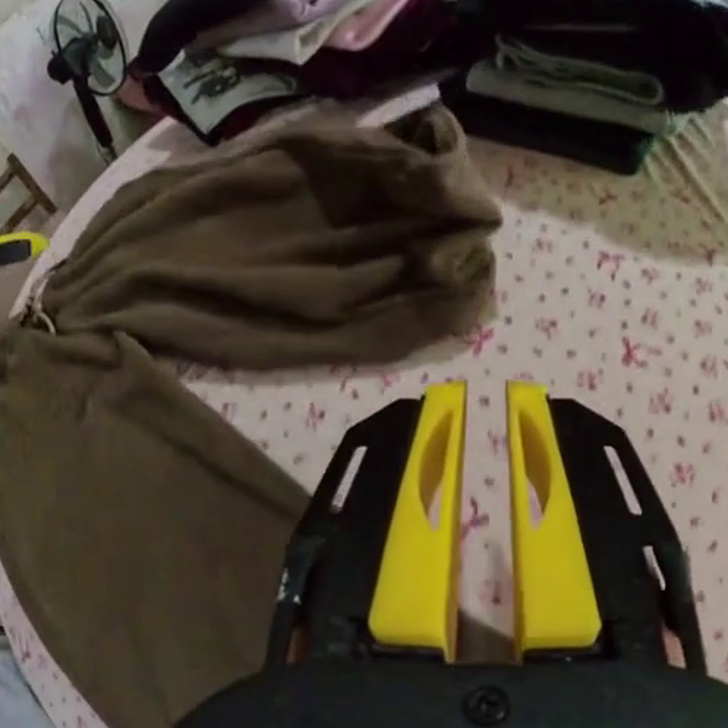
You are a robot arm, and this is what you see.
the spot at pixel 230,469 z distance from camera: 0.301 metres
the spot at pixel 204,425 z distance from camera: 0.315 metres
the spot at pixel 154,322 z distance from camera: 0.359 metres
